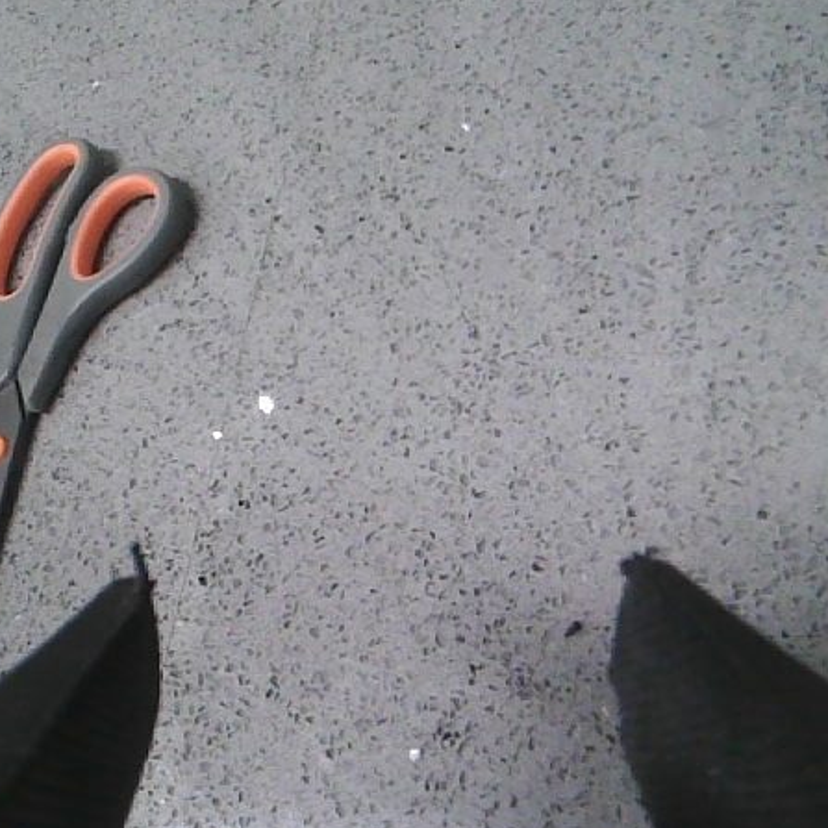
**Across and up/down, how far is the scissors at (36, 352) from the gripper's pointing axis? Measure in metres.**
0.117 metres left / 0.025 metres down

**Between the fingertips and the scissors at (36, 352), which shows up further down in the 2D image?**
the fingertips

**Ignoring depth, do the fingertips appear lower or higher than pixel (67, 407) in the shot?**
lower

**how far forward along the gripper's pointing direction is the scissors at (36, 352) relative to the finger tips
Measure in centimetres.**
19.3 centimetres

